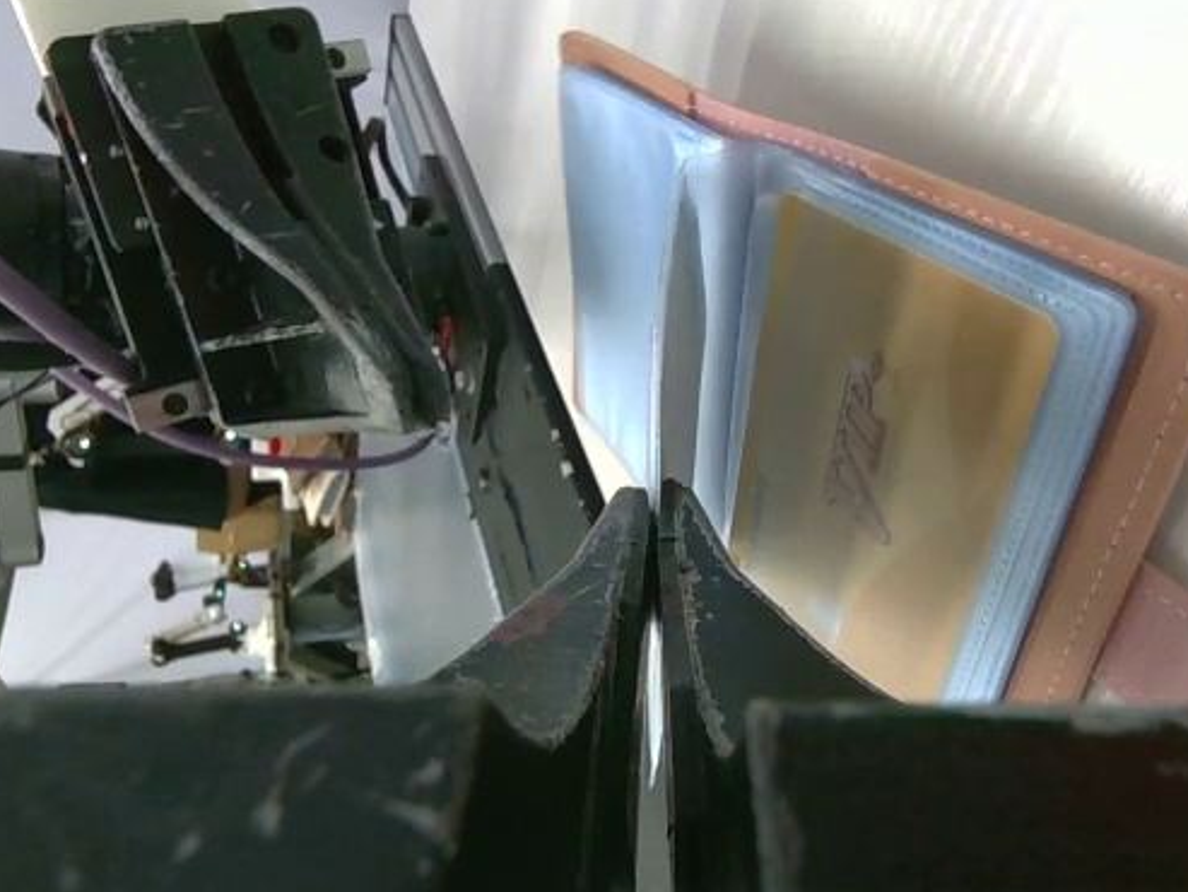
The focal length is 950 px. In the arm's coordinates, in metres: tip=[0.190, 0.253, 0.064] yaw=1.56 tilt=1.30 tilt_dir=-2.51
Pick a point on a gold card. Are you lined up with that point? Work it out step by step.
Gold card: at (900, 377)
Spot straight below the gripper: (853, 497)
Gap right in the picture ~ 0.015 m
Gap up in the picture ~ 0.020 m
Picture right, in the arm's axes = (cos(yaw), sin(yaw)) = (cos(1.56), sin(1.56)) = (0.011, 1.000)
Picture up, in the arm's axes = (-sin(yaw), cos(yaw)) = (-1.000, 0.011)
Move = gap right * picture right + gap up * picture up = 0.015 * (0.011, 1.000) + 0.020 * (-1.000, 0.011) = (-0.020, 0.015) m
New position = tip + move = (0.190, 0.253) + (-0.020, 0.015) = (0.170, 0.268) m
Length of the move = sqrt((-0.020)**2 + 0.015**2) = 0.025 m
Lined up (within 0.02 m)? 0.025 >= 0.02, so no
